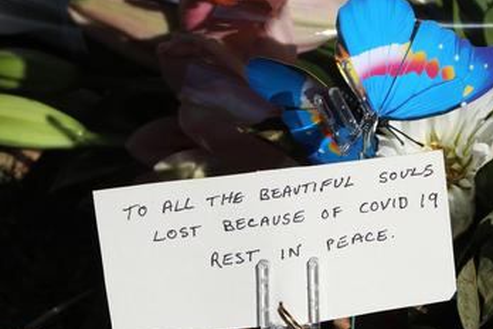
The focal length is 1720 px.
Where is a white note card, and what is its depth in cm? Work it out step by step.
Position in the image: (284, 229)
Endpoints: (102, 265), (448, 223)
Size in pixels = √((448 − 102)² + (265 − 223)²) = 349 px
True size ≈ 10.3 cm
Depth = focal length × true size / size in pixels = 1720 × 10.3 / 349 = 50.8 cm
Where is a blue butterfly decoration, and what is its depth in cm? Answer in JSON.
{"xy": [377, 77], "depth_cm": 51.8}
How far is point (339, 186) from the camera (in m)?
0.511
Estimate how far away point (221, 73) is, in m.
0.590
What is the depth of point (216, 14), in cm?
61.0
